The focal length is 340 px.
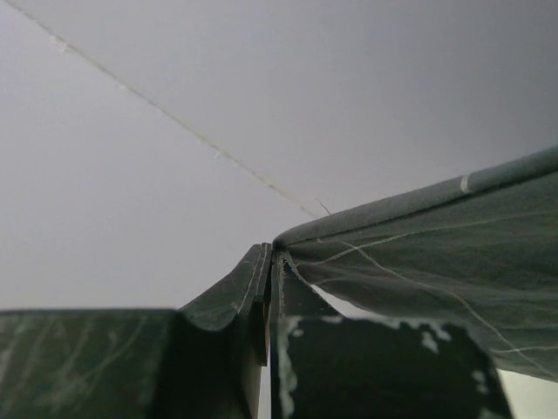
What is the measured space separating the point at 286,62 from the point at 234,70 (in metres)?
0.048

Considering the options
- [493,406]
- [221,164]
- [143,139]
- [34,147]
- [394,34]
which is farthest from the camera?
[221,164]

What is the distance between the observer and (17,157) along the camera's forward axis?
0.883 feet

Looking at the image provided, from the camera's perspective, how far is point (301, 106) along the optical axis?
303mm

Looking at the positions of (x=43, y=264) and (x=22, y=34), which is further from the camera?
(x=22, y=34)

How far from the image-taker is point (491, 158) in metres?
0.295

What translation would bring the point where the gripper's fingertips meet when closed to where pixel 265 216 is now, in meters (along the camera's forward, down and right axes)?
(0.260, -0.011, -0.016)

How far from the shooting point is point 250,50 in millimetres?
268

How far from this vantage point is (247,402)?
76 millimetres

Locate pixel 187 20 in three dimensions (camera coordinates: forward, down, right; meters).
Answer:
(0.261, -0.148, -0.073)

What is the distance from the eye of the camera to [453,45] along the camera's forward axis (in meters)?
0.225

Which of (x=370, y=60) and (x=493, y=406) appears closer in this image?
(x=493, y=406)

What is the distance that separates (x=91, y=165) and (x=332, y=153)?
224 mm

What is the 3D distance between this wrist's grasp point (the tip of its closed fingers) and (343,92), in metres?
0.180

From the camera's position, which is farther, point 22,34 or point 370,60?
point 22,34

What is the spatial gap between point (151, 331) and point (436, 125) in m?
0.296

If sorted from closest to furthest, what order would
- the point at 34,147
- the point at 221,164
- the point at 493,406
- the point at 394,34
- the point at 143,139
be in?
the point at 493,406 < the point at 394,34 < the point at 34,147 < the point at 143,139 < the point at 221,164

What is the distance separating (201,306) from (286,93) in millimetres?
251

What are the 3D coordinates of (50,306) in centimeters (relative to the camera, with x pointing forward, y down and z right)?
(26.1, 7.3, -18.0)

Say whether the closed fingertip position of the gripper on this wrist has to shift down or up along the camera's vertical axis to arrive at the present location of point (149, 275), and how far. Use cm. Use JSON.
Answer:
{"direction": "down", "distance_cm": 4.1}

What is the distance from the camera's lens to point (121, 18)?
27.9cm

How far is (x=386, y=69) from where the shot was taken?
0.251 m

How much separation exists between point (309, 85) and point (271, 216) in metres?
0.176

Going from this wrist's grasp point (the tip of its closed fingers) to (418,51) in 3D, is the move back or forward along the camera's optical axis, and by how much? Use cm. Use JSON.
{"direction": "forward", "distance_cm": 8.4}

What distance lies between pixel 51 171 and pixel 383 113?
0.281 m

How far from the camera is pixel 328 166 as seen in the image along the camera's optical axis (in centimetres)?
36.1

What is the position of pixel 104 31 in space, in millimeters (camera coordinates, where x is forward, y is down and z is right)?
(293, -157, -155)
